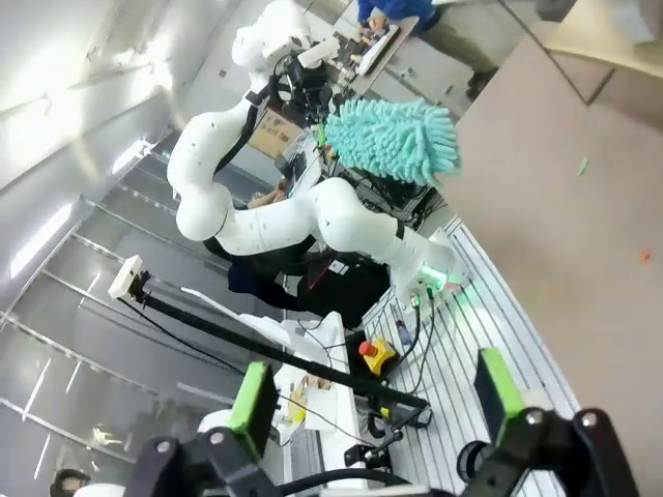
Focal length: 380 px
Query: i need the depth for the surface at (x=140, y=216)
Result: roughly 3570 millimetres
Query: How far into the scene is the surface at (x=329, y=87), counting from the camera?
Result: roughly 618 millimetres
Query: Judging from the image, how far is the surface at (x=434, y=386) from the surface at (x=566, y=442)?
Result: roughly 744 millimetres
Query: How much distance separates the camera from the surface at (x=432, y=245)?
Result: roughly 872 millimetres
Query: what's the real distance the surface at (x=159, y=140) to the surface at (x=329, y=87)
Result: roughly 4589 millimetres
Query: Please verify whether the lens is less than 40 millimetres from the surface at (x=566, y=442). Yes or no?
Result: no
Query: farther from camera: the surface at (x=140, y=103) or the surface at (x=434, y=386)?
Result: the surface at (x=140, y=103)
